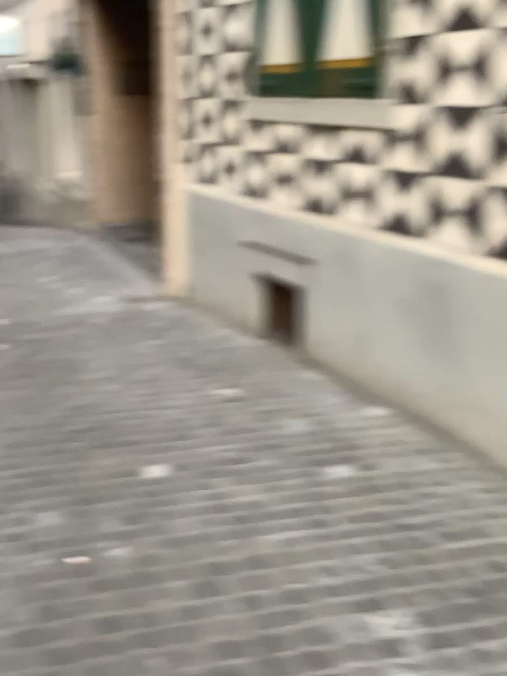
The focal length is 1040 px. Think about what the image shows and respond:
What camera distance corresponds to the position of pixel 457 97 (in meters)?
3.89

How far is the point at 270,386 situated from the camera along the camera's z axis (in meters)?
4.91

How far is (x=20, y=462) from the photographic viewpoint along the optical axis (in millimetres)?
3904

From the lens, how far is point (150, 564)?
3.07m

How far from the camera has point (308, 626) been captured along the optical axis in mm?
2707

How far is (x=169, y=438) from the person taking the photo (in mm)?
4170

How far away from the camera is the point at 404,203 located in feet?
14.2

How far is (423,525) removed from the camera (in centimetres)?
332

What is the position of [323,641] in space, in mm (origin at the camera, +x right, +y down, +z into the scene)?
(175, 763, 2637)

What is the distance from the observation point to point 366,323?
4.79 metres

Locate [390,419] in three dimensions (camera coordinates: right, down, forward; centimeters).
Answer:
(58, 35, 444)

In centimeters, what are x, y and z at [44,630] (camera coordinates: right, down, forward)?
(-54, 76, 269)
